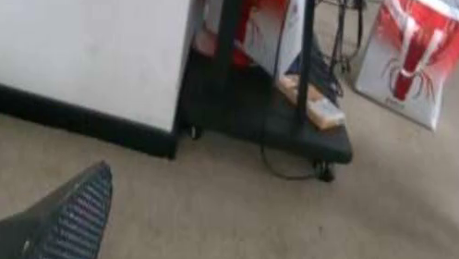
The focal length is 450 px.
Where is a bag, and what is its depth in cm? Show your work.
Pixel: (421, 35)
Edges: (370, 36), (451, 69)
Span in pixels = √((451 − 370)² + (69 − 36)²) = 87 px
Real span ≈ 26.5 cm
Depth = focal length × real span ÷ span in pixels = 450 × 26.5 ÷ 87 = 137.1 cm
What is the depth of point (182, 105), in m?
1.00
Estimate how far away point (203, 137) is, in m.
1.07
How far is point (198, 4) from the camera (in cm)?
108.6
